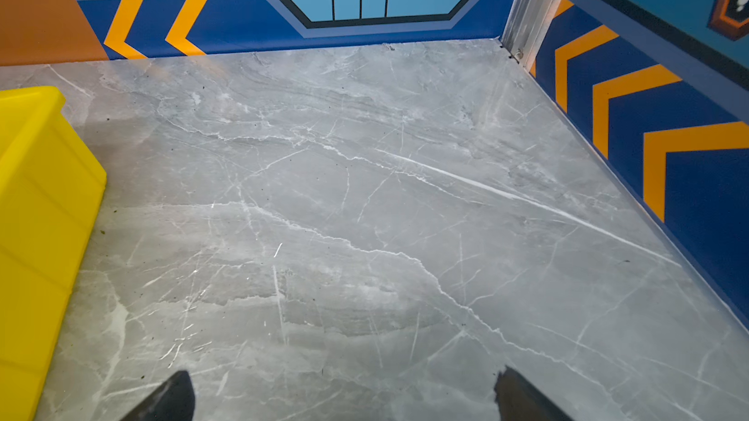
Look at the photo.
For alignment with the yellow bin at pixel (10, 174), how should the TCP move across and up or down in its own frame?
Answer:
Shift 182 mm to the left and 33 mm up.
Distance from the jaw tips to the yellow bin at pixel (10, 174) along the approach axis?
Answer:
Estimated 92 mm.
